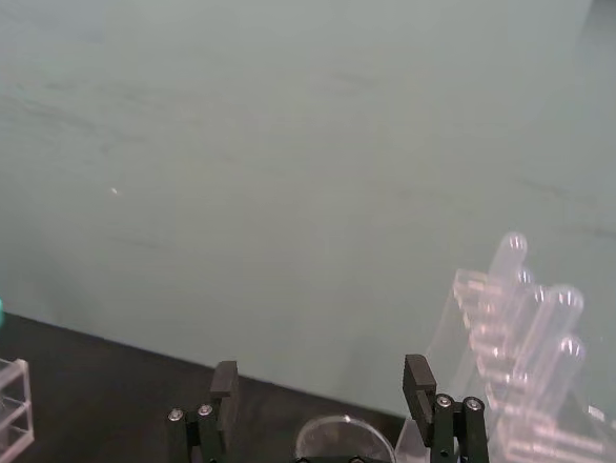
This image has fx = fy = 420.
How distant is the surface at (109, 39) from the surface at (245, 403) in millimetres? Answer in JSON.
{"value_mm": 520}

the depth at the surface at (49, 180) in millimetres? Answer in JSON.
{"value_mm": 680}

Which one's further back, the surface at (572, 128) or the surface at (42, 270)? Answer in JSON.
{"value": "surface at (42, 270)"}

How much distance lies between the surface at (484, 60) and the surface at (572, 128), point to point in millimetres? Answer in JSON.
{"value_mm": 147}

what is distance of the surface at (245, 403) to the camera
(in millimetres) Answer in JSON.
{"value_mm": 351}

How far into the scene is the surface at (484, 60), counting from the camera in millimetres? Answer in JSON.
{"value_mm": 513}

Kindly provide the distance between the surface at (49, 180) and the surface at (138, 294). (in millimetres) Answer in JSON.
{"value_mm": 245}

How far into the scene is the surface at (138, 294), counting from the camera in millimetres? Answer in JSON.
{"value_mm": 758}

